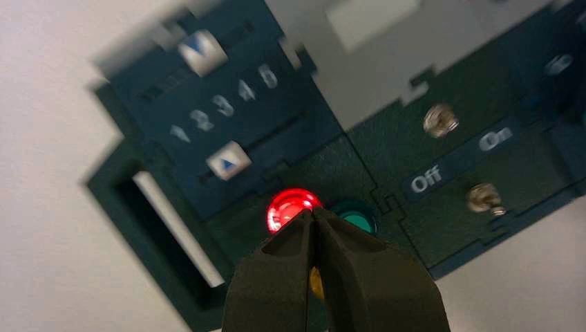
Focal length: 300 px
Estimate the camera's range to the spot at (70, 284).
The camera sees the spot at (70, 284) at a depth of 192 millimetres.

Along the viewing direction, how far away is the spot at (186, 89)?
The spot at (186, 89) has a depth from the camera of 170 millimetres.

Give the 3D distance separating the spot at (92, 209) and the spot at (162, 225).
Measured in 3D, the distance from the spot at (92, 209) to the spot at (162, 225) is 46 millimetres.

